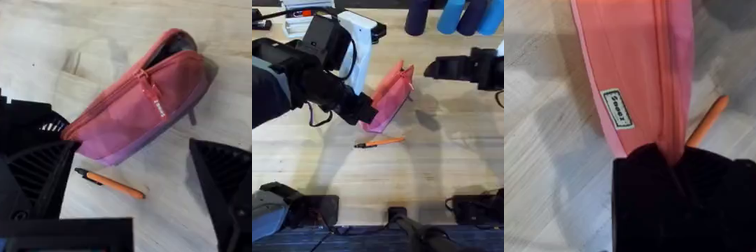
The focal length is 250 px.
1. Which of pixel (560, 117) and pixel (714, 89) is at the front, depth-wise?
Pixel (560, 117).
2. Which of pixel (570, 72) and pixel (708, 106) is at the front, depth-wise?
Pixel (570, 72).
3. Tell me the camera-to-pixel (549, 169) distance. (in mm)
243 mm.
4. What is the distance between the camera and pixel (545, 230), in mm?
251 mm.
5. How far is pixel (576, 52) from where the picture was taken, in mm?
235 mm.
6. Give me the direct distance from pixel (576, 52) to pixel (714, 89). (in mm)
155 mm.
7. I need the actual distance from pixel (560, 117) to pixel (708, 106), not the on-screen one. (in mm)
162 mm.
